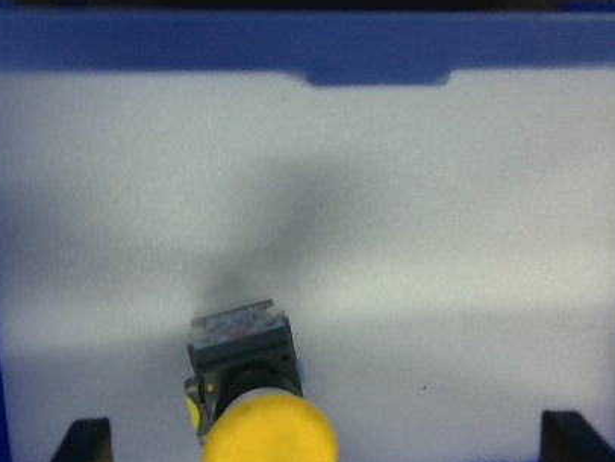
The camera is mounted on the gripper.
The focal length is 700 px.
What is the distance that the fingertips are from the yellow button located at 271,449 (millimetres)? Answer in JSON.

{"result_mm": 42}

